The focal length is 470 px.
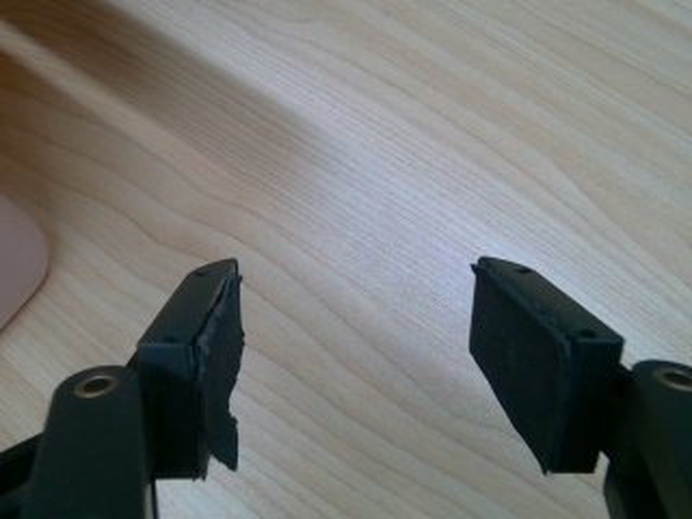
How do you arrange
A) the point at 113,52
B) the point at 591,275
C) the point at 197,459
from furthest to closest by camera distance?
the point at 113,52 > the point at 591,275 > the point at 197,459

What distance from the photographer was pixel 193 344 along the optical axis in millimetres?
70

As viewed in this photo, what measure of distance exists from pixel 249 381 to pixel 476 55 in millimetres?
175

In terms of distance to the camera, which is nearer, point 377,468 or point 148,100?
point 377,468

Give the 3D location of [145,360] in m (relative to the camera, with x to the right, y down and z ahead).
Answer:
(-0.030, 0.015, 0.068)

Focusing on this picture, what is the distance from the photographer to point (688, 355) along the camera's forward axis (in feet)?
0.59

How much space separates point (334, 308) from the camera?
0.18 meters

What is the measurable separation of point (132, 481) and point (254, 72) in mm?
195

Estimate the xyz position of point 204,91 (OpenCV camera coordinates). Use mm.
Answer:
(-63, -75, 207)

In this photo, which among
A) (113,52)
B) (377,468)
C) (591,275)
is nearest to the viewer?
(377,468)

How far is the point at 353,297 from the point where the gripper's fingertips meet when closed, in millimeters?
69

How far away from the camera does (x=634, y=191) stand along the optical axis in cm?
20.0

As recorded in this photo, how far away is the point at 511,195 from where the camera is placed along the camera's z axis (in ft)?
0.65

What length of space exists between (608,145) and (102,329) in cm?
22.0

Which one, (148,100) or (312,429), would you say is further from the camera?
(148,100)

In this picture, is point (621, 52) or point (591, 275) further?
point (621, 52)

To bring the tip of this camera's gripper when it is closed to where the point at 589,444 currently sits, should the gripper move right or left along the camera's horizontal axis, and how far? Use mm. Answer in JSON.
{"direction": "right", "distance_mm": 36}

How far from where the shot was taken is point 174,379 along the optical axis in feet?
0.23

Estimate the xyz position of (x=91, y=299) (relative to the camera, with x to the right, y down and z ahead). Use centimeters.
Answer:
(-9.8, 1.5, 17.6)

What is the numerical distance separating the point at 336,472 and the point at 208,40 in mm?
194

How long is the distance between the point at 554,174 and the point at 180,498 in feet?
0.62

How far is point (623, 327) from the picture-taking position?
0.18 m

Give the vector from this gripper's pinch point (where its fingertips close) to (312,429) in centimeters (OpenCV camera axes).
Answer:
(-1.4, 5.4, 5.3)

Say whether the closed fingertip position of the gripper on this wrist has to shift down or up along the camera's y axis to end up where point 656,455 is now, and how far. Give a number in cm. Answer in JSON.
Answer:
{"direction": "down", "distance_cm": 1.8}

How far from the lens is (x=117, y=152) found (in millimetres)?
196

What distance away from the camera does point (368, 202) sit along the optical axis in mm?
194

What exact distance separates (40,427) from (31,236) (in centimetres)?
6.9
